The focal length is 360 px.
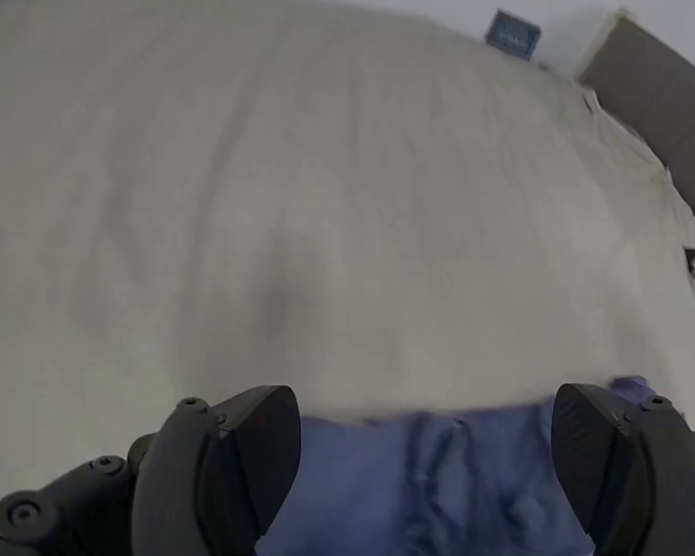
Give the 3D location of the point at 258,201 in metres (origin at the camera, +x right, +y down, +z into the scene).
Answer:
(-0.090, -0.073, 0.341)

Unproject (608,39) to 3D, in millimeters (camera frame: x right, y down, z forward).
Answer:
(801, -755, 726)

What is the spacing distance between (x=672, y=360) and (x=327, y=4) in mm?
1044

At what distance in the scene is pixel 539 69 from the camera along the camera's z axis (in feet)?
2.745

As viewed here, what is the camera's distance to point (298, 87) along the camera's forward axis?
0.461m

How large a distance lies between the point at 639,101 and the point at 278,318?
1.038 meters

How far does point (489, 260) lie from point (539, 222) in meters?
0.124

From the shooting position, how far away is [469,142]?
1.585ft

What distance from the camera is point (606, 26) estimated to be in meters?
0.727

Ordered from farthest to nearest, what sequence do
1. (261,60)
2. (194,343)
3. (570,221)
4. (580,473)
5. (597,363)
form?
1. (261,60)
2. (570,221)
3. (597,363)
4. (194,343)
5. (580,473)

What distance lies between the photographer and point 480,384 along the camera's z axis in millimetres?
292

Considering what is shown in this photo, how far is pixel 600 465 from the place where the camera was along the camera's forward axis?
6.6 centimetres

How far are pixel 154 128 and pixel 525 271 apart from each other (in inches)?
18.24

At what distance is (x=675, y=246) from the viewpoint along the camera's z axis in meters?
0.460

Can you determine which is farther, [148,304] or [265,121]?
[265,121]

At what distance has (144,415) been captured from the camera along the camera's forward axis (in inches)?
8.86

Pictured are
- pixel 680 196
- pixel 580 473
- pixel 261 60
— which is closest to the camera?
pixel 580 473

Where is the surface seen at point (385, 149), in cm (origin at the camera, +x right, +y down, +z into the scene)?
(4.5, -16.2, 42.7)

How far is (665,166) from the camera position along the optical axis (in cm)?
58.7

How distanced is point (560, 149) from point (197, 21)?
74.7 centimetres

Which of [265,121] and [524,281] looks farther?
[265,121]

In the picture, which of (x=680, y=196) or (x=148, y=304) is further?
(x=680, y=196)

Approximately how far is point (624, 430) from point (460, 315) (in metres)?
0.269
